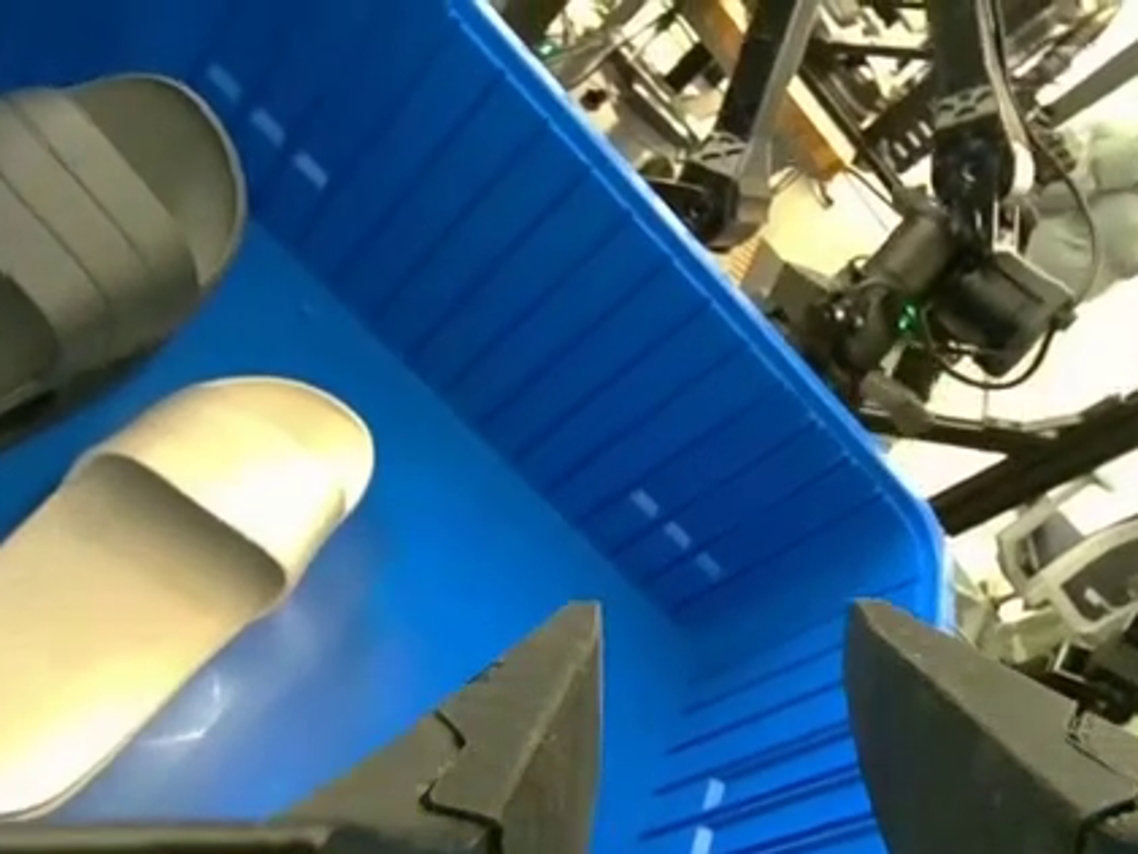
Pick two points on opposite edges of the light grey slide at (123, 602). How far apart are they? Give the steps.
Physical size ~ 8.8 cm
Edges: (34, 513), (192, 672)
Apparent size = sqrt((192 - 34)**2 + (672 - 513)**2) = 224 px
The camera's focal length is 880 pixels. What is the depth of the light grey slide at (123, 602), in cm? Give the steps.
Distance = focal length * physical size / apparent size = 880 * 8.8 / 224 = 34.6 cm
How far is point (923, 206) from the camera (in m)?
0.622
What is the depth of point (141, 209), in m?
0.329
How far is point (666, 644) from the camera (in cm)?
62.7
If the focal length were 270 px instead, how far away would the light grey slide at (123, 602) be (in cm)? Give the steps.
Distance = focal length * physical size / apparent size = 270 * 8.8 / 224 = 10.6 cm
